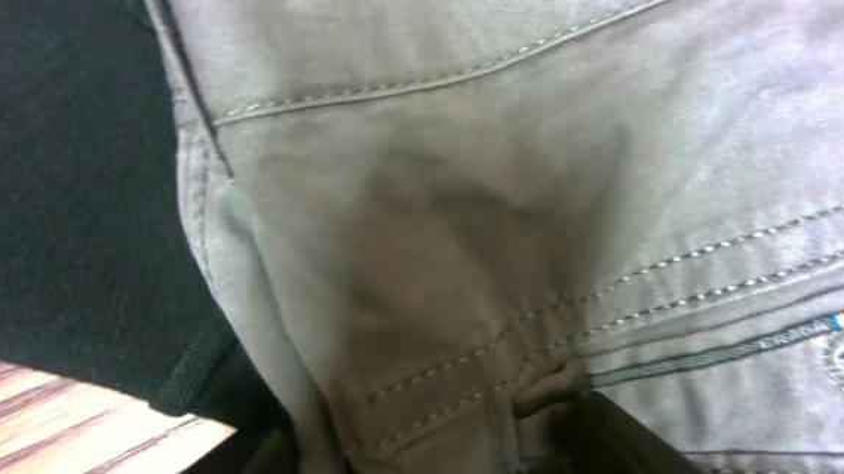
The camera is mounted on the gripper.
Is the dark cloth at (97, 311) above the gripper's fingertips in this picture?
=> Yes.
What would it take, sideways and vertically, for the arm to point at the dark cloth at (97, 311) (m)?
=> To aim the arm at the dark cloth, jog it 0.071 m left and 0.018 m up.
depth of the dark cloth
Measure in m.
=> The camera sees the dark cloth at a depth of 0.097 m.
